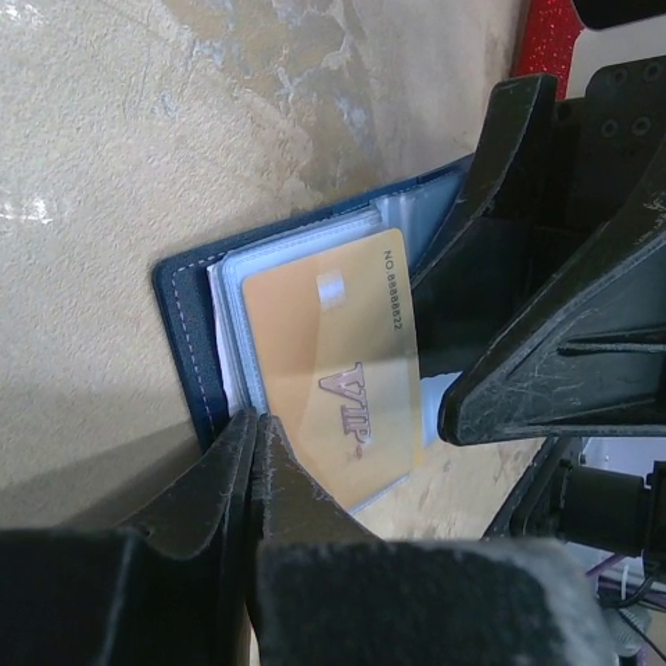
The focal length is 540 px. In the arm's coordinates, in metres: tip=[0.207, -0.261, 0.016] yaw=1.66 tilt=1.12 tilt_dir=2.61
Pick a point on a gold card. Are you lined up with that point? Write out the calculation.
Gold card: at (340, 376)
Where the gripper would land, going straight down: (235, 423)
Offset right in the picture ≈ 0.022 m
Offset up in the picture ≈ 0.013 m
Picture right, in the arm's axes = (cos(yaw), sin(yaw)) = (cos(1.66), sin(1.66)) = (-0.089, 0.996)
Picture up, in the arm's axes = (-sin(yaw), cos(yaw)) = (-0.996, -0.089)
Move = offset right × picture right + offset up × picture up = 0.022 × (-0.089, 0.996) + 0.013 × (-0.996, -0.089) = (-0.015, 0.021) m
Target = tip + move = (0.207, -0.261) + (-0.015, 0.021) = (0.192, -0.240) m
Distance to move = √((-0.015)² + 0.021²) = 0.026 m
Lined up (within 0.02 m)? 0.026 ≥ 0.02, so no
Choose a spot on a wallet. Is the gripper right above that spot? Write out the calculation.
Wallet: at (182, 326)
Where the gripper would land, going straight down: (235, 423)
Offset right in the picture ≈ -0.024 m
Offset up in the picture ≈ 0.027 m
Picture right, in the arm's axes = (cos(yaw), sin(yaw)) = (cos(1.66), sin(1.66)) = (-0.089, 0.996)
Picture up, in the arm's axes = (-sin(yaw), cos(yaw)) = (-0.996, -0.089)
Move = offset right × picture right + offset up × picture up = -0.024 × (-0.089, 0.996) + 0.027 × (-0.996, -0.089) = (-0.025, -0.026) m
Target = tip + move = (0.207, -0.261) + (-0.025, -0.026) = (0.182, -0.287) m
Distance to move = √((-0.025)² + (-0.026)²) = 0.036 m
Lined up (within 0.02 m)? 0.036 ≥ 0.02, so no
